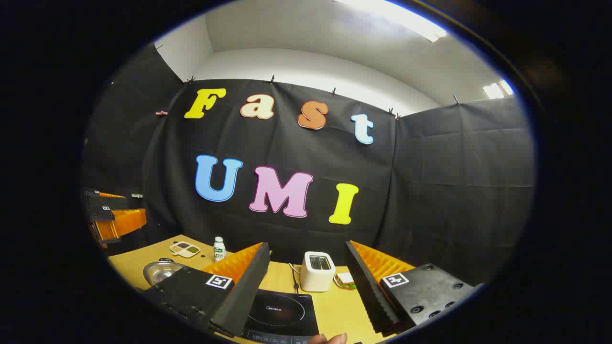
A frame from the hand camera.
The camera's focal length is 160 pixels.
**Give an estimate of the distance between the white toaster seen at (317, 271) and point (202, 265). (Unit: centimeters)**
The actual distance between the white toaster seen at (317, 271) and point (202, 265) is close to 57.5 cm.

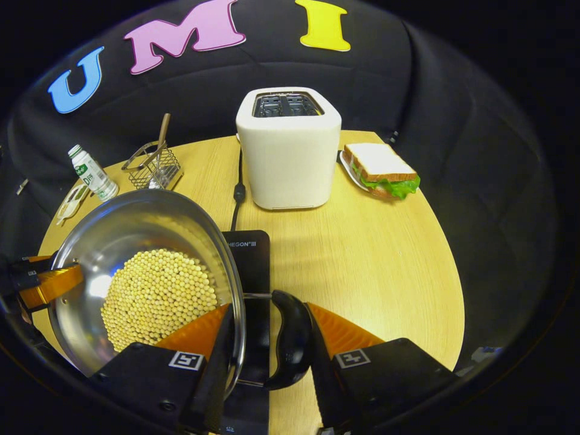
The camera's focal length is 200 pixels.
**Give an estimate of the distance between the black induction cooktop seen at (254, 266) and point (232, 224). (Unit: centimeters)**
The actual distance between the black induction cooktop seen at (254, 266) and point (232, 224) is close to 10.3 cm.

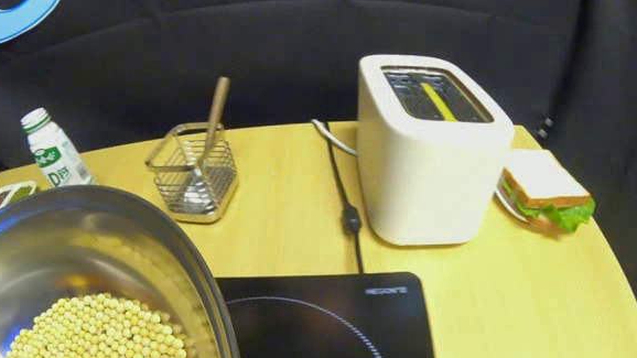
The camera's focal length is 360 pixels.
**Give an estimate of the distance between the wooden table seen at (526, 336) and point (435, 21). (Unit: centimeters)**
The actual distance between the wooden table seen at (526, 336) and point (435, 21) is close to 64.1 cm.

